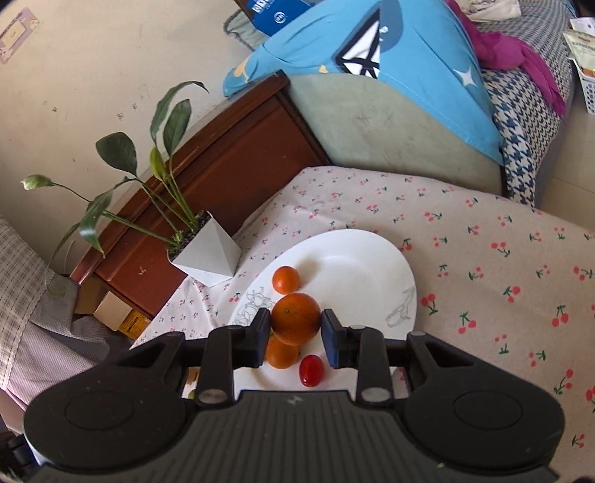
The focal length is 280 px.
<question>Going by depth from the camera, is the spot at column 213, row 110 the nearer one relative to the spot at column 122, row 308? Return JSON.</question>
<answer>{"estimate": false}</answer>
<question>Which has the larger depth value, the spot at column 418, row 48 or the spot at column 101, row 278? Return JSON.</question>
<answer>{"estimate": "spot at column 101, row 278"}</answer>
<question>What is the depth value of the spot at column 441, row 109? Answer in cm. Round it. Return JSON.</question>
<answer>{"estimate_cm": 23}</answer>
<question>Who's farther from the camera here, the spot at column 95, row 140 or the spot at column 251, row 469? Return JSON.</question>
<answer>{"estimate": "spot at column 95, row 140"}</answer>
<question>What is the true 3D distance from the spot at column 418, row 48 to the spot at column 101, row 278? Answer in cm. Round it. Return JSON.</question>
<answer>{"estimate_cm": 55}</answer>
